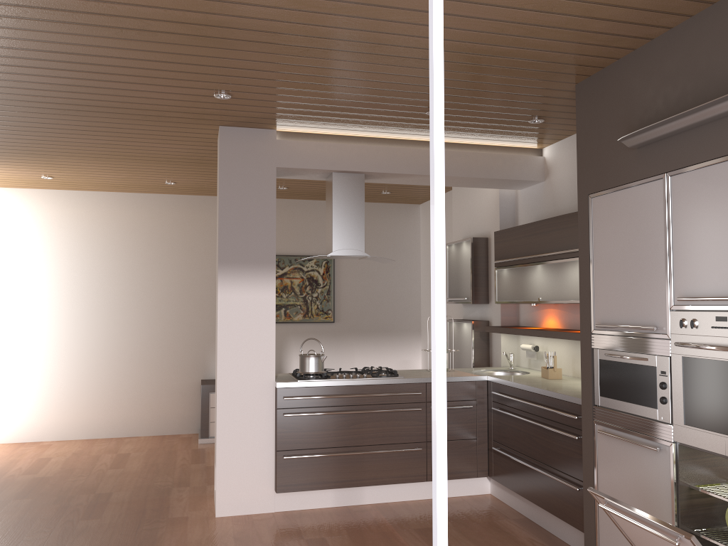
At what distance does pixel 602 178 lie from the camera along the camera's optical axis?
336cm

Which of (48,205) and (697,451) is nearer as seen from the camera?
(697,451)

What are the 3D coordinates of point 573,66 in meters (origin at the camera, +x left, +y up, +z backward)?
(-1.11, 1.09, -3.34)

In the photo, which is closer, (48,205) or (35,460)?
(35,460)

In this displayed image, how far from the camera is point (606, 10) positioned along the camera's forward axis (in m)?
2.70

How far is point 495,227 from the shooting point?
5557 millimetres

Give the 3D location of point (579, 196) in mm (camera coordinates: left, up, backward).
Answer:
(-1218, 433, -3570)

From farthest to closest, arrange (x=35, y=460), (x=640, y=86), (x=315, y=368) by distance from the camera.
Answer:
(x=35, y=460) → (x=315, y=368) → (x=640, y=86)

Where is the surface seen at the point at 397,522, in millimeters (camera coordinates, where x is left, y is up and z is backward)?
(-224, -1655, -4174)

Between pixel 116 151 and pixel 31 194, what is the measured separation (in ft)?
7.46

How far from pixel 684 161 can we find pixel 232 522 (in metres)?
3.44

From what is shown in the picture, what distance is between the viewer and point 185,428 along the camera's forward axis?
7.07 m

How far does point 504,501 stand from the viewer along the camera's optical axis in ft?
15.0

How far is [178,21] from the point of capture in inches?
110

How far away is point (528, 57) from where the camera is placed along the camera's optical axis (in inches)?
126

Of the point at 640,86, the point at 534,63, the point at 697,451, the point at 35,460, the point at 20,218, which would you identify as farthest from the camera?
the point at 20,218

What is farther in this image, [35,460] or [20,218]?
[20,218]

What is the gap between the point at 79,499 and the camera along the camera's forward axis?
4.70 meters

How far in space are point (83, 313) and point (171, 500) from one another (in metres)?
3.00

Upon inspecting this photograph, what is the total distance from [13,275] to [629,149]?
6213 mm

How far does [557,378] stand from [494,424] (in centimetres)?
57

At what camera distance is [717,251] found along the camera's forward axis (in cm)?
262

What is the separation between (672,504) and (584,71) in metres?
2.22
